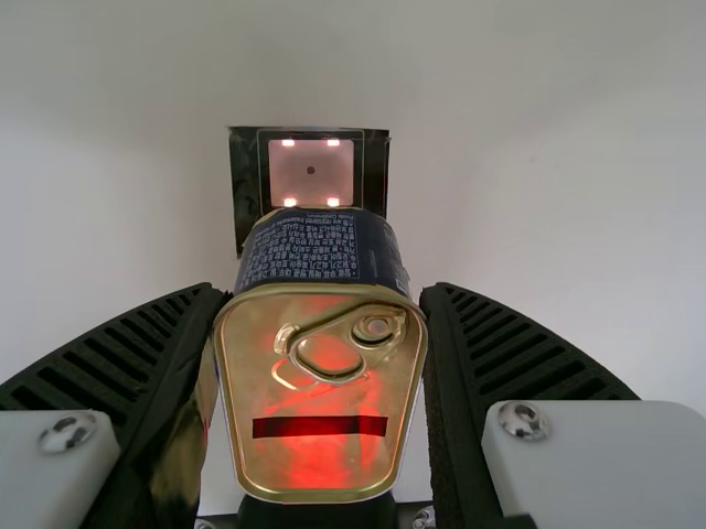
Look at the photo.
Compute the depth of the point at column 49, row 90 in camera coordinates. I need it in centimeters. 17cm
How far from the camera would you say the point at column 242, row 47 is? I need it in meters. 0.17m
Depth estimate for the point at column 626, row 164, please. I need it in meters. 0.20m
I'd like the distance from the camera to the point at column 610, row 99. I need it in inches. 8in
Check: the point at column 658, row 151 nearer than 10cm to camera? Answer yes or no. no
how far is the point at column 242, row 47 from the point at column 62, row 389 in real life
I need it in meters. 0.15m
